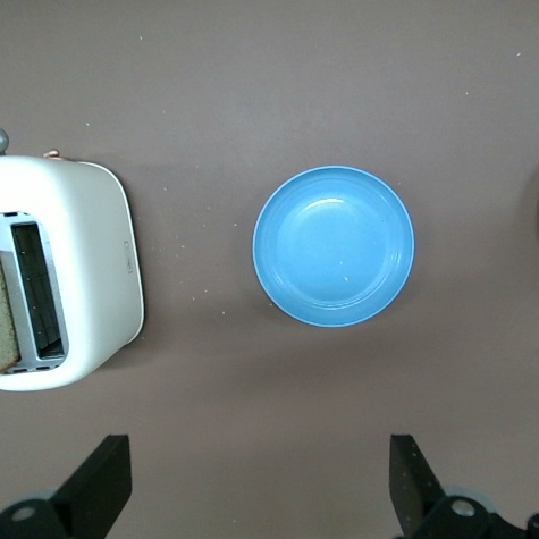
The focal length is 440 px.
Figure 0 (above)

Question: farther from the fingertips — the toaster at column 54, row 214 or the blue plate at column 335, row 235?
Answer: The blue plate

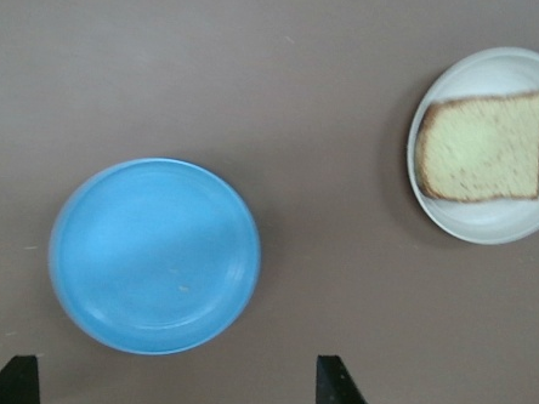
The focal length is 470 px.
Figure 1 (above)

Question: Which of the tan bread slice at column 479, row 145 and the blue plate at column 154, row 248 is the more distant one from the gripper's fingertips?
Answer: The tan bread slice

